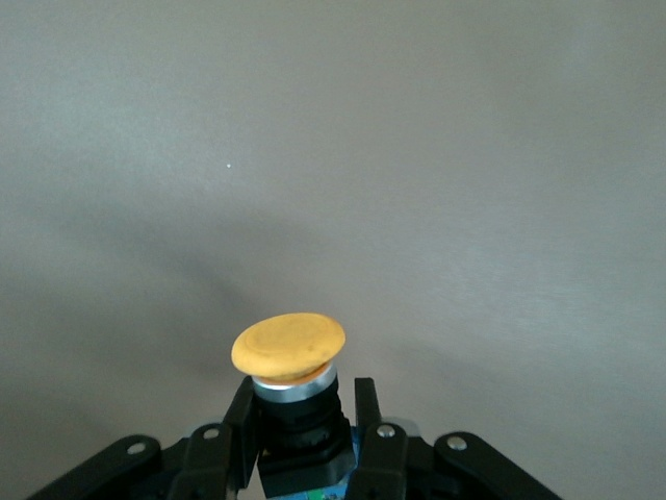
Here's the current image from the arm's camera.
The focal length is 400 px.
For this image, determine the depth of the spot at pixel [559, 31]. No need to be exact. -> 26 cm
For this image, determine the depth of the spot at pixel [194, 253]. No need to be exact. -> 27 cm
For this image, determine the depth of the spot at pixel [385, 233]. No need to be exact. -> 27 cm
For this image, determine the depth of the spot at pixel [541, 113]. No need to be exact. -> 27 cm
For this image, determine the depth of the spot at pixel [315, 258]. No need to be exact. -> 27 cm
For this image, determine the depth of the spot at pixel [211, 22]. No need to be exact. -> 27 cm
